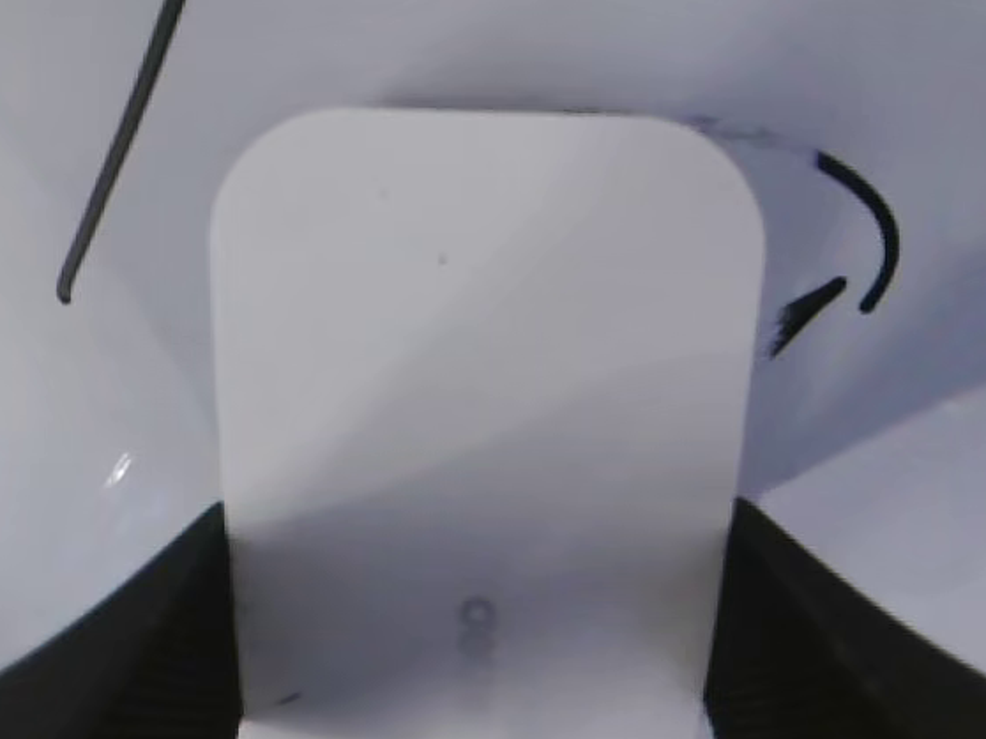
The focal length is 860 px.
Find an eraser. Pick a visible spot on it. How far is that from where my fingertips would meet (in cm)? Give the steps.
Where the fingertips would meet: pixel (474, 552), depth ≈ 12.1 cm
Eraser: pixel (479, 335), depth ≈ 10.0 cm
Ahead = object depth - fingertip depth = 10.0 - 12.1 = -2.1 cm
Right of the fingertips ≈ 0.1 cm
Down from the fingertips ≈ -3.0 cm
Distance = √(ahead² + right² + down²) = √((-2.1)² + 0.1² + (-3.0)²) = 3.7 cm
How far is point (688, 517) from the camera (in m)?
0.106
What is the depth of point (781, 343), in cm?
14.6
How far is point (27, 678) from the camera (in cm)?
7.7
